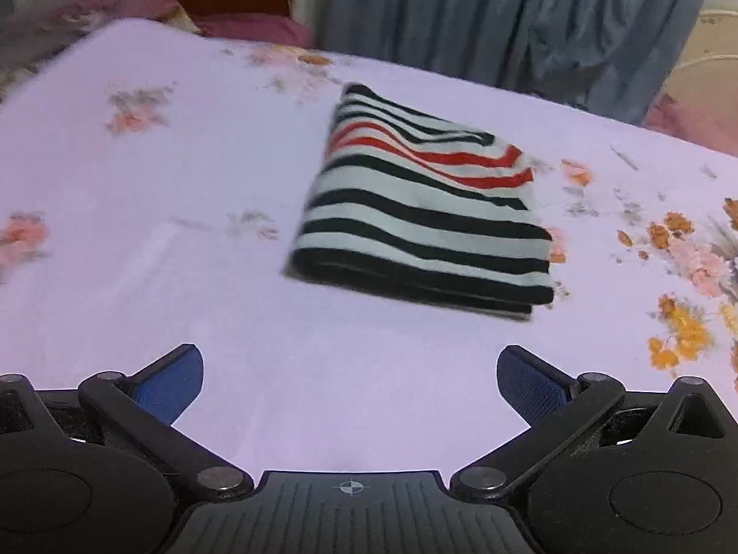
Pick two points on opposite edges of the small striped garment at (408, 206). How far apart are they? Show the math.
Actual span ≈ 22.5 cm
Edges: (315, 177), (550, 250)
Span in the image = √((550 - 315)² + (250 - 177)²) = 246 px
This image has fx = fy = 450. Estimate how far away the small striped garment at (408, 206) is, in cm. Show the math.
Distance from the camera = focal length × actual span / span in the image = 450 × 22.5 / 246 = 41.2 cm
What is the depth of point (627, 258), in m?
0.407
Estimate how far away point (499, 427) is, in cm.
26.7
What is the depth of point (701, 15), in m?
1.209
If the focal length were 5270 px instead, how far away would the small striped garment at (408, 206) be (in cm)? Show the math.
Distance from the camera = focal length × actual span / span in the image = 5270 × 22.5 / 246 = 482.0 cm
